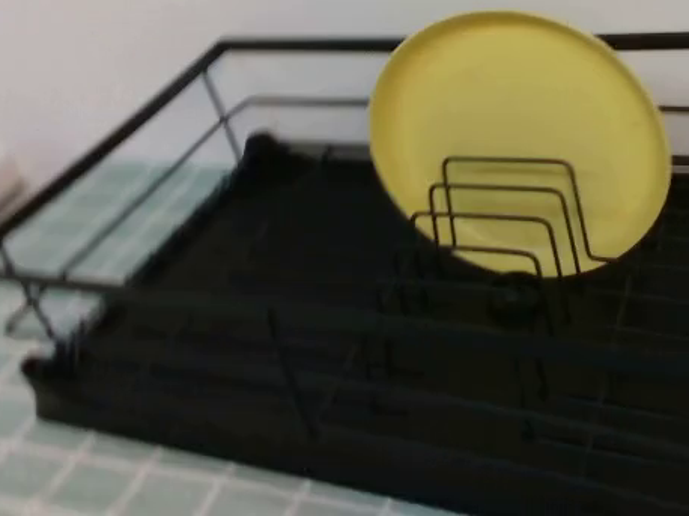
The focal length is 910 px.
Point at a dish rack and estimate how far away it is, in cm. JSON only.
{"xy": [548, 402], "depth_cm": 48.6}
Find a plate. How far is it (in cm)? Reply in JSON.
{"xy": [513, 109], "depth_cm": 55.9}
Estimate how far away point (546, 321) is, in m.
0.536
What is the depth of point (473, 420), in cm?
48.4
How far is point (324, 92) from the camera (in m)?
0.724
